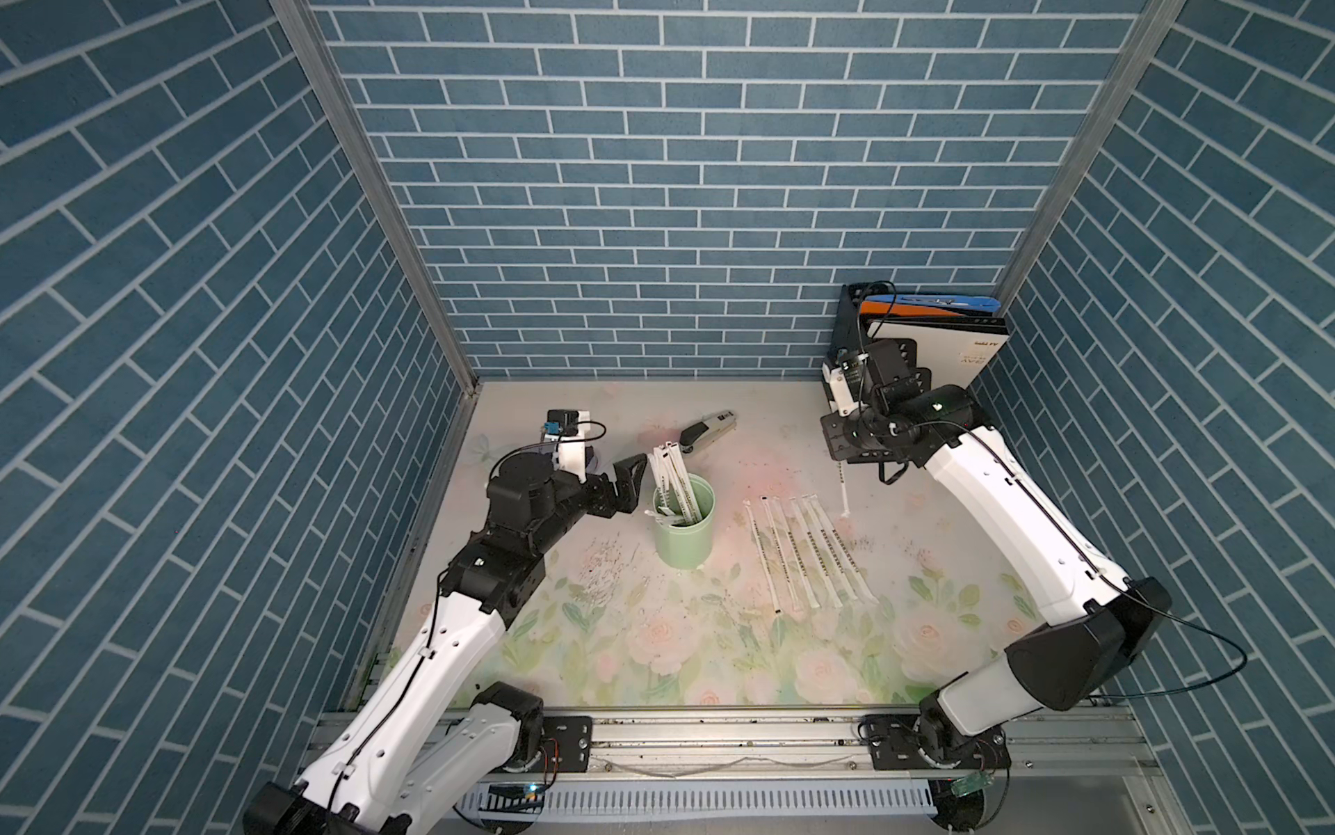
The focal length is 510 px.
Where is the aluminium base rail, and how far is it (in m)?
(1042, 742), 0.773 m
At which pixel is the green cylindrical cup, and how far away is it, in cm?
(688, 545), 87.4 cm
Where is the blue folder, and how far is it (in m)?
(963, 305), 0.971 m
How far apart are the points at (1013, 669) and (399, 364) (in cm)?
106.5
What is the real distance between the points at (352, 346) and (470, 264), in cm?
29.1
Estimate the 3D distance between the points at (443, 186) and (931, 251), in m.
0.93
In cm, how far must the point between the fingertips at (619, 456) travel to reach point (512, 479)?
22.3
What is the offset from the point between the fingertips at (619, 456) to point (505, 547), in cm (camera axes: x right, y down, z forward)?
-10.0, 9.0, -18.0
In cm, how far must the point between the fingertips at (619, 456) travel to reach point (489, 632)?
30.5
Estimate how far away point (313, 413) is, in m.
0.76
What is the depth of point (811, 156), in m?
0.87
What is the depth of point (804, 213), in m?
0.95
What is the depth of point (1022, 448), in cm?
104.2
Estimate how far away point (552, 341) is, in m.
1.19
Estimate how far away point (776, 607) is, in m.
0.89
